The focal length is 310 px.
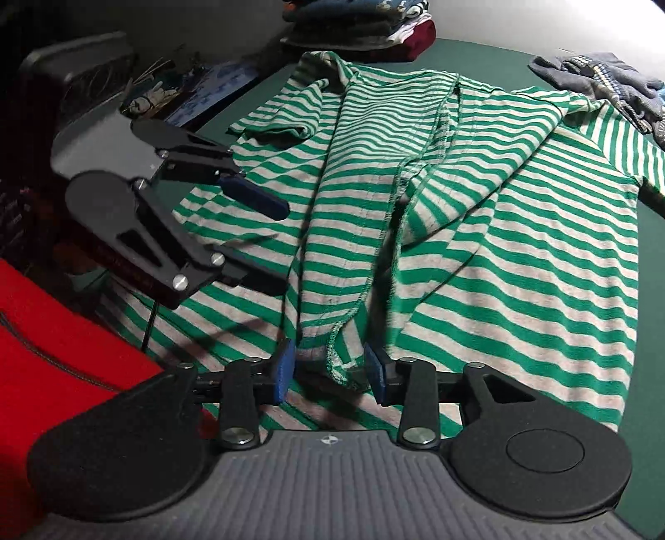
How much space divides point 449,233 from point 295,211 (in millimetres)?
133

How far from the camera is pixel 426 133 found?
0.28 m

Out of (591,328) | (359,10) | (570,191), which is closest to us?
(591,328)

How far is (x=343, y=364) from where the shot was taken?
18.1cm

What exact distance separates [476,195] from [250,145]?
276 mm

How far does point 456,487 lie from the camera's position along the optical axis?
0.04 metres

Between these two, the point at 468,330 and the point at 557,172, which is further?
the point at 557,172

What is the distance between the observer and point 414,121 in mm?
295

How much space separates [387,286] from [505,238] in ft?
0.33

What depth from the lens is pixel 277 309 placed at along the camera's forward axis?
0.717 ft

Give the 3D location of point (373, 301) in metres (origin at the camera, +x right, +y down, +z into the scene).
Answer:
(0.028, 0.020, 0.201)

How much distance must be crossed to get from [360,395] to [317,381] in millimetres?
28

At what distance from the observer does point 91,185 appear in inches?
4.68

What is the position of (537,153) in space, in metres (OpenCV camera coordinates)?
(0.212, -0.119, 0.247)

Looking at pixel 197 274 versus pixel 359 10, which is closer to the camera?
pixel 197 274

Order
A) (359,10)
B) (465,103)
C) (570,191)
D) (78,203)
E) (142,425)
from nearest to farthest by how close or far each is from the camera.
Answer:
1. (142,425)
2. (78,203)
3. (570,191)
4. (465,103)
5. (359,10)

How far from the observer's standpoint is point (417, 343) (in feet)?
0.59

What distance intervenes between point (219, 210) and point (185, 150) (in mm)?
106

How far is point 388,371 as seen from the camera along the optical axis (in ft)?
0.32

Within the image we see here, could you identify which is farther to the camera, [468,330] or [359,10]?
[359,10]

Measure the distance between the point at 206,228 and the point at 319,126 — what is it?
7.29 inches

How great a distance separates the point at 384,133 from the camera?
0.28 meters

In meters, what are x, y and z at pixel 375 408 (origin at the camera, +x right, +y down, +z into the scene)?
(0.026, 0.079, 0.163)
